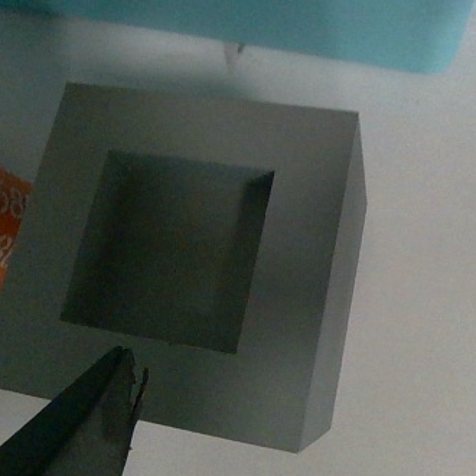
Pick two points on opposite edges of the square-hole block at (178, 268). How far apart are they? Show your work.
Actual size ≈ 9.1 cm
Edges: (147, 419), (214, 99)
Apparent size = √((214 - 147)² + (419 - 99)²) = 327 px
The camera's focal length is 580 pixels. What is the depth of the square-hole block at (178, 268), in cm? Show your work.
Depth = focal length × actual size / apparent size = 580 × 9.1 / 327 = 16.1 cm
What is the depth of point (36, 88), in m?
0.277
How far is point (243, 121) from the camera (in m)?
0.167
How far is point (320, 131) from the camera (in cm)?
16.2
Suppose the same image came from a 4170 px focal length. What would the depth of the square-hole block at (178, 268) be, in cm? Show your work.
Depth = focal length × actual size / apparent size = 4170 × 9.1 / 327 = 116.0 cm
